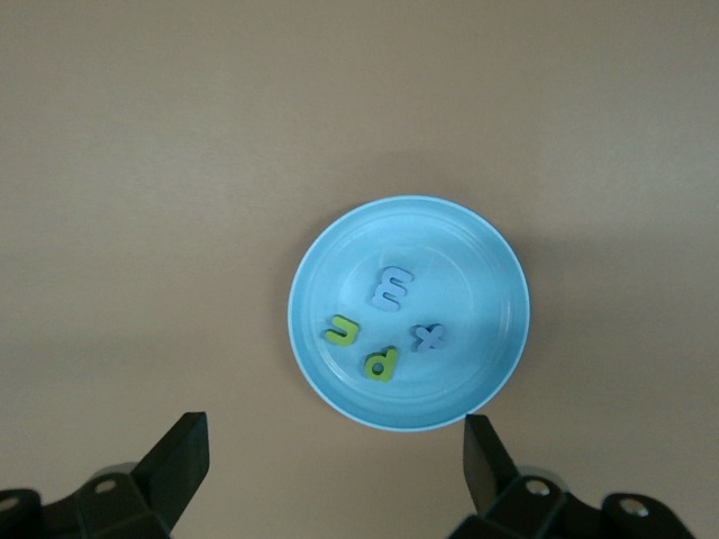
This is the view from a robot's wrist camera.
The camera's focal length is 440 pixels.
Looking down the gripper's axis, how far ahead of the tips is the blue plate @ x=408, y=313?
Roughly 0.218 m.
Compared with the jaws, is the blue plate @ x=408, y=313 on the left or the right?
Right.
